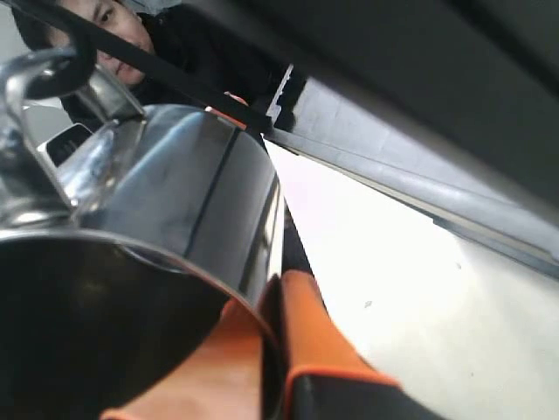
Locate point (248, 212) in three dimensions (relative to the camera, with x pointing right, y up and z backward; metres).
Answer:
(-0.008, -0.005, -0.108)

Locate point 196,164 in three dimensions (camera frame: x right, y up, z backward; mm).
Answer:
(-20, 7, -108)

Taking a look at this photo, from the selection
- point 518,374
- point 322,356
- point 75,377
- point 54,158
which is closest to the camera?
point 322,356

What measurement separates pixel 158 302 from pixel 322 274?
348mm

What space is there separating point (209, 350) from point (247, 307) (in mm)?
14

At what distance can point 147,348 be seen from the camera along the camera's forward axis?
0.144 meters

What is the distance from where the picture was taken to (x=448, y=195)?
0.129 meters

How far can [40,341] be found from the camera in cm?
12.5

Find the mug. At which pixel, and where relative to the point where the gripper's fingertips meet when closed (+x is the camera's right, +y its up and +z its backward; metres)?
(174,192), offset (-0.023, 0.032, 0.023)

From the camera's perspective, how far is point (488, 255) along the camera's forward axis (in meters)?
0.314

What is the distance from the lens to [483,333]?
295 millimetres

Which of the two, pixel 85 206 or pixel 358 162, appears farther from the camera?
pixel 358 162

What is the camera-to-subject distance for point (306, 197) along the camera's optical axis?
1.894 feet

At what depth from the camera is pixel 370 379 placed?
70 millimetres

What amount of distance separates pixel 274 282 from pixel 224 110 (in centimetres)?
17.6

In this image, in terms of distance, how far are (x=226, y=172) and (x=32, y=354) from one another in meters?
0.077

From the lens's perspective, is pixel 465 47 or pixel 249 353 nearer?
pixel 465 47

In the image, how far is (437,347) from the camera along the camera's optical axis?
0.322 m
